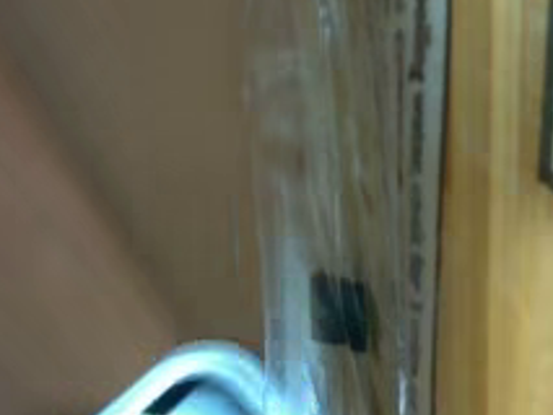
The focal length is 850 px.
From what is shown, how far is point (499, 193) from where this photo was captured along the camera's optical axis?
0.057 meters

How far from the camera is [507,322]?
5.8 cm

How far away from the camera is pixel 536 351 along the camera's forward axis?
2.30 inches

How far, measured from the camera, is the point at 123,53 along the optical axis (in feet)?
1.305

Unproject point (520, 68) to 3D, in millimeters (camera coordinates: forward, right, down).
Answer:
(55, 16, -9)

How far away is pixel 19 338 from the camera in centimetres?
36.0

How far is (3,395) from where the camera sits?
345 millimetres

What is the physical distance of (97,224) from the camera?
41.3cm

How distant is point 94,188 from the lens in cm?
42.1

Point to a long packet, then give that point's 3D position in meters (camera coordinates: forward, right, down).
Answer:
(489, 169), at (0.057, 0.015, -0.003)
